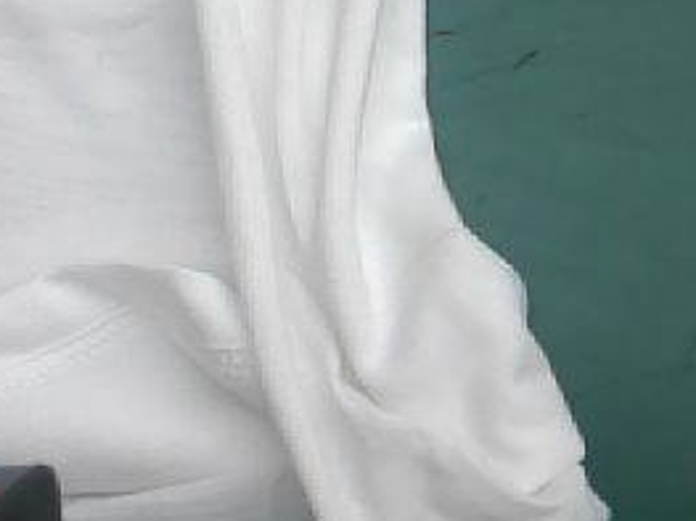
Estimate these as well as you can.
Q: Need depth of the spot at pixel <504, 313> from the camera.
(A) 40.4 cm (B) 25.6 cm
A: (B) 25.6 cm
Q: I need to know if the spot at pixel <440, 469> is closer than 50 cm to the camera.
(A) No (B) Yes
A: (B) Yes
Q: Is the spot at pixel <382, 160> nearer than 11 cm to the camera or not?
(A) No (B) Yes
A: (A) No
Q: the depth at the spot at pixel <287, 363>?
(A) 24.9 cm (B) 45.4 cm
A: (A) 24.9 cm
